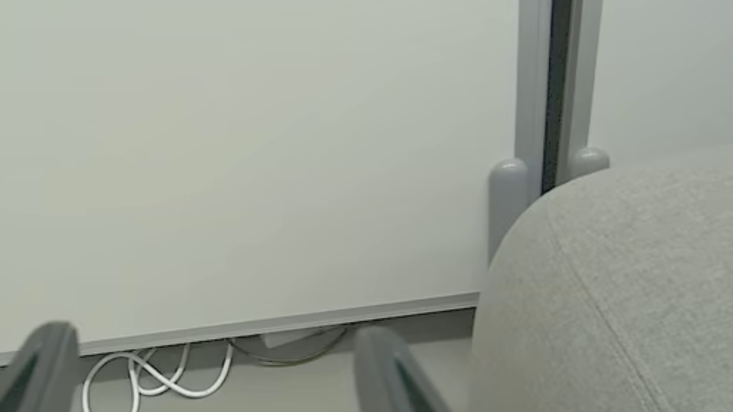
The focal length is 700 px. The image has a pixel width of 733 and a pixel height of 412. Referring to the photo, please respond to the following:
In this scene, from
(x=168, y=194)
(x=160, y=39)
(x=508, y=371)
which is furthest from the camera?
(x=168, y=194)

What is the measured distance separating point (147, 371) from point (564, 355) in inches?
25.32

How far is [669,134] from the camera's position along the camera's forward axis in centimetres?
79.2

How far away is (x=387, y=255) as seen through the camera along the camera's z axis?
81.3cm

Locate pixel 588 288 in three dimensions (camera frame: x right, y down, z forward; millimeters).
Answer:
(115, 45, 395)

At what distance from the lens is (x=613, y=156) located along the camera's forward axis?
31.36 inches

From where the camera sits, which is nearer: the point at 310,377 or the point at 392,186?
the point at 392,186

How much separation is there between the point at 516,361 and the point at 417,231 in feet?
1.267

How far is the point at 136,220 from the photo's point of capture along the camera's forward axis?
0.751 meters

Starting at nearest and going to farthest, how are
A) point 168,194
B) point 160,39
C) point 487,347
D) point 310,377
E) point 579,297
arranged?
point 579,297 → point 487,347 → point 160,39 → point 168,194 → point 310,377

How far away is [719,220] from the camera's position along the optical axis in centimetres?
40.4

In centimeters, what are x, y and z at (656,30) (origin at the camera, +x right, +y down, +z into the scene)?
(26.4, -16.0, 74.1)

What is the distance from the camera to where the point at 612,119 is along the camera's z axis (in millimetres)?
777

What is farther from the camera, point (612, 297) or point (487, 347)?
point (487, 347)

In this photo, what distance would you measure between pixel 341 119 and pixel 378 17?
101 mm

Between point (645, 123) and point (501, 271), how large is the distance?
1.168ft

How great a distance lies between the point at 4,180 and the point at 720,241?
2.135 feet

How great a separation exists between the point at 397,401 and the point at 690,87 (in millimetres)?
763

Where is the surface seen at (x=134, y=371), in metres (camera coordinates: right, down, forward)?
(-0.298, 0.212, 0.855)

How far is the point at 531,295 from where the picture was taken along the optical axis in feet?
1.435

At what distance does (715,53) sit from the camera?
75.7 centimetres

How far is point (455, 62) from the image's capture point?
0.727 metres
